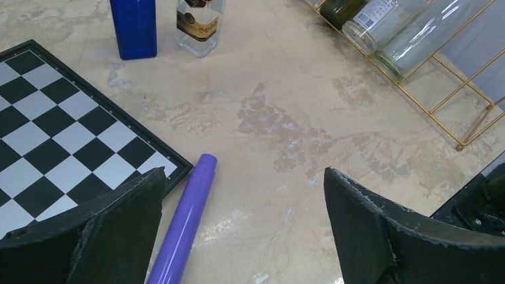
Does reaching the chessboard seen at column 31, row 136 mean moving the hand left or right? Answer: left
Give the distance from the end effector fingertips to the purple cylinder. Report lengths in centimeters. A rough figure will do. Say it as you would aloud. Answer: twenty-two centimetres
